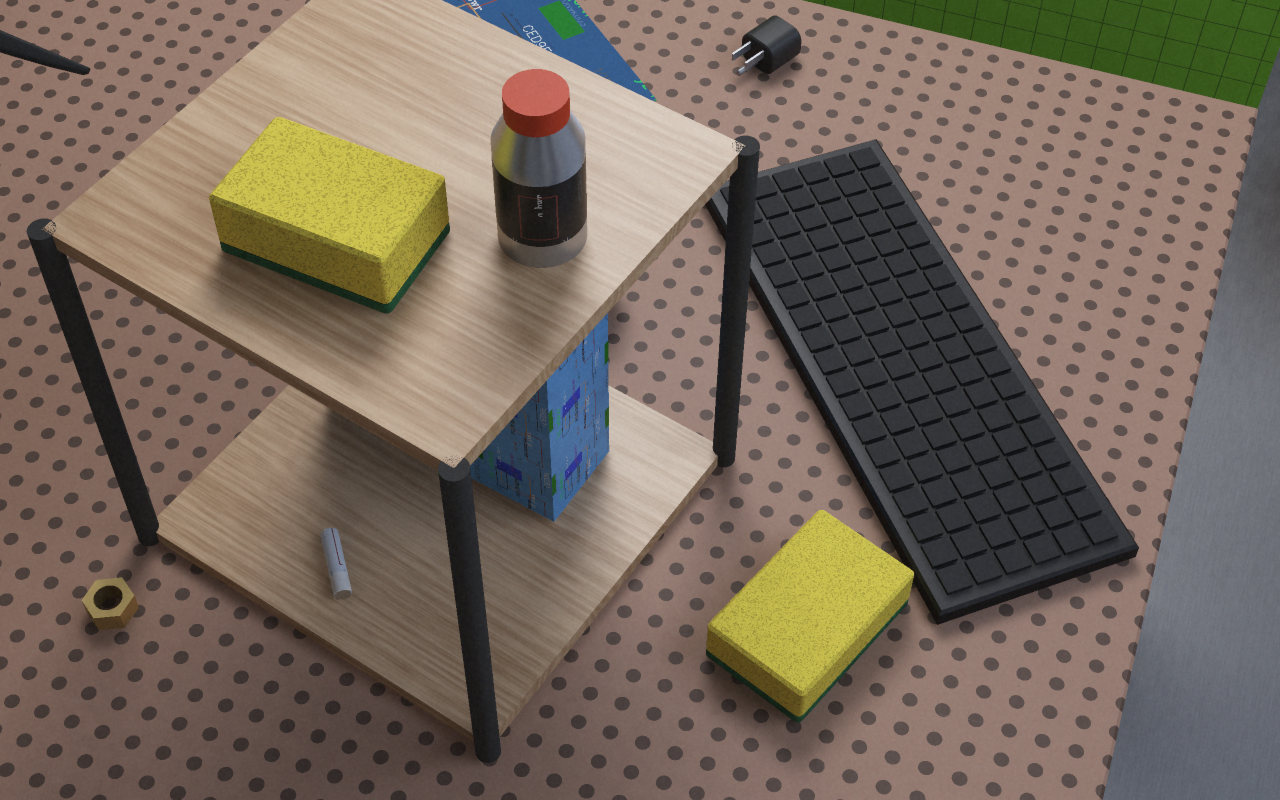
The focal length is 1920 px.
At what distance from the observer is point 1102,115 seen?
53.49 inches

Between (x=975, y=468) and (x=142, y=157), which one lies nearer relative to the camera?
(x=142, y=157)

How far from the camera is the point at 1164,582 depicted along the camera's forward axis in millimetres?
2094

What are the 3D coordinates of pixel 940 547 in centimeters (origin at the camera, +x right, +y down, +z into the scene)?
(17.4, 8.6, 111.7)

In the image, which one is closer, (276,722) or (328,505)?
(276,722)

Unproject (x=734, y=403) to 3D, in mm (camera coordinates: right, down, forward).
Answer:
(55, 2, 1122)

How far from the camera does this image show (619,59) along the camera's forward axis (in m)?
1.372

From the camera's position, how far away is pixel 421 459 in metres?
0.854

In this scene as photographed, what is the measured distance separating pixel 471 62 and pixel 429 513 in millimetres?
282

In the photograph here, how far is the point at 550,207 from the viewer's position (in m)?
0.880

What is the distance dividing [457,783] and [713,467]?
0.253 meters

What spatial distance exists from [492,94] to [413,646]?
0.315 meters

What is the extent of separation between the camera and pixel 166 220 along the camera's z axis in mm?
929

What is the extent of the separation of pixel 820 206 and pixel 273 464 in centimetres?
40.1

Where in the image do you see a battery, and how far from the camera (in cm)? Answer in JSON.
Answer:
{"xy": [336, 564], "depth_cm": 110.3}

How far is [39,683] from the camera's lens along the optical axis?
1.078 metres

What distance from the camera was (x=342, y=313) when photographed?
0.894 metres

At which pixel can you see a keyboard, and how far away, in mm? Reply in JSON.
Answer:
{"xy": [921, 387], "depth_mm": 1188}
